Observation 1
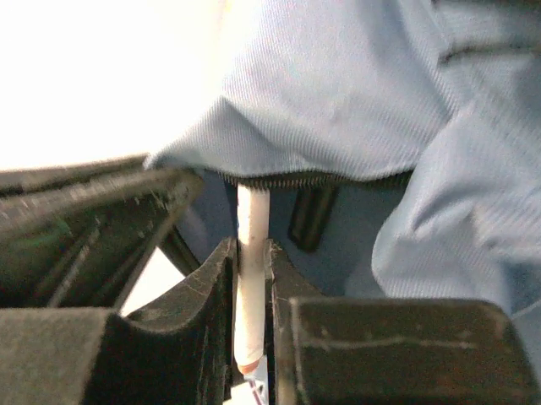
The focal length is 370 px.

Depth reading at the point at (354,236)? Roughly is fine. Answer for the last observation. 20 cm.
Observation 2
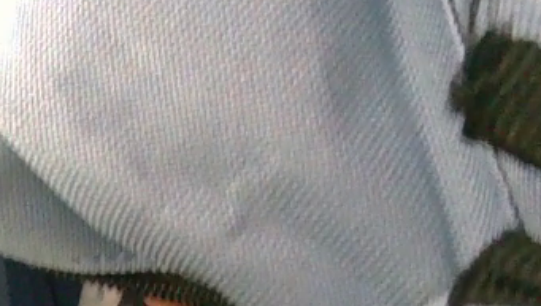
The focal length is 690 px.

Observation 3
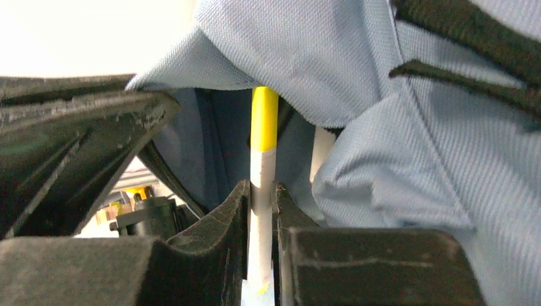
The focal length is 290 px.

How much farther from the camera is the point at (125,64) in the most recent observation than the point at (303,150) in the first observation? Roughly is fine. 39 cm.
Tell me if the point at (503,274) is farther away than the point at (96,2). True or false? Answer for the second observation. False.
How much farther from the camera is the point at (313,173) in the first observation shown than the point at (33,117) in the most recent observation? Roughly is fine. 3 cm.
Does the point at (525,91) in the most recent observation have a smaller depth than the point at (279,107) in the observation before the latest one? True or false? True.
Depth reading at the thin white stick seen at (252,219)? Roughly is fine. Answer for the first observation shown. 14 cm.
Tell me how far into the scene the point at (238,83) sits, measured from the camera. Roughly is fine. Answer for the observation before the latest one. 10 cm.
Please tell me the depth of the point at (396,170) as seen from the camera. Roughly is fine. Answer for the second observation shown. 10 cm.
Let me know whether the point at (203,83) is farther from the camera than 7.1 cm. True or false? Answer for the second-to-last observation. True.
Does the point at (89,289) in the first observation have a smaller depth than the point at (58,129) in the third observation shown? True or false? False.
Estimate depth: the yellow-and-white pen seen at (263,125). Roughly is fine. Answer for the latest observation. 13 cm.
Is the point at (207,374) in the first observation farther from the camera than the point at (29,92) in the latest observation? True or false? False.
